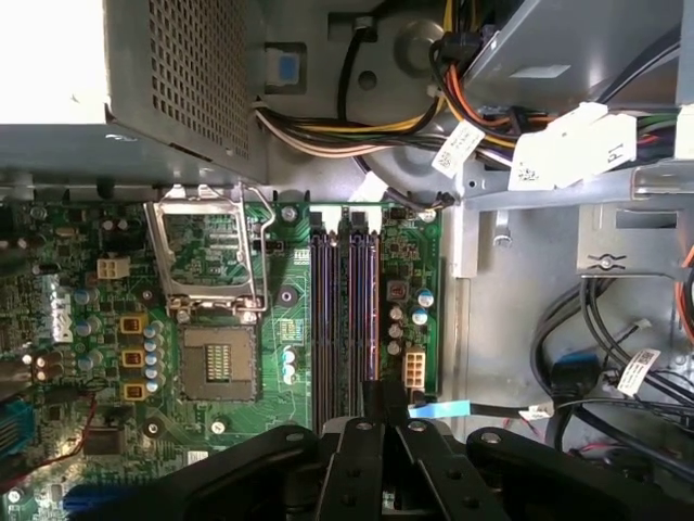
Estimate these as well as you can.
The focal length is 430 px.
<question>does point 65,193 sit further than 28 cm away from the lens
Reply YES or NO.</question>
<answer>NO</answer>
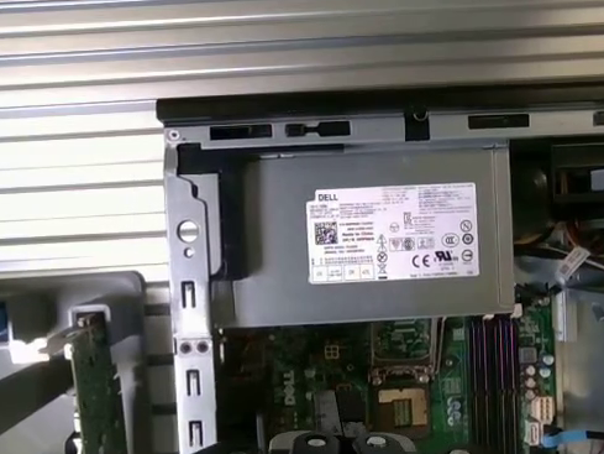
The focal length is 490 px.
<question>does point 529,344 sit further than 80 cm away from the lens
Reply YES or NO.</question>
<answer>NO</answer>
